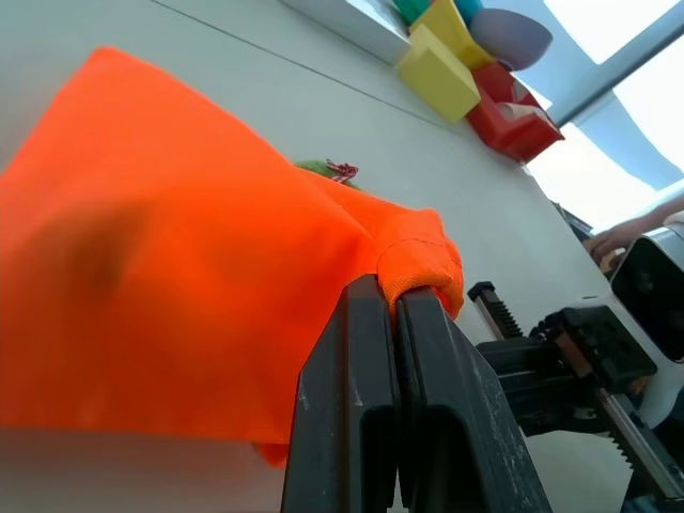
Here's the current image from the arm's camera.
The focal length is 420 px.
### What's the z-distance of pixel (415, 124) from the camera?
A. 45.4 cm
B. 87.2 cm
A. 45.4 cm

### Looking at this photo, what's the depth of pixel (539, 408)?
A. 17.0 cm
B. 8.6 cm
A. 17.0 cm

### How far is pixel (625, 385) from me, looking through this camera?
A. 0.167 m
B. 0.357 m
A. 0.167 m

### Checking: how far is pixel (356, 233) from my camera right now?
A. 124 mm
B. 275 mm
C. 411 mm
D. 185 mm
A. 124 mm

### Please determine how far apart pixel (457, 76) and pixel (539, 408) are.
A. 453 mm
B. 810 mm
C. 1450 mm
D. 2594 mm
A. 453 mm

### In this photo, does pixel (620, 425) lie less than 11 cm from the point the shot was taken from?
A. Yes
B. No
B. No

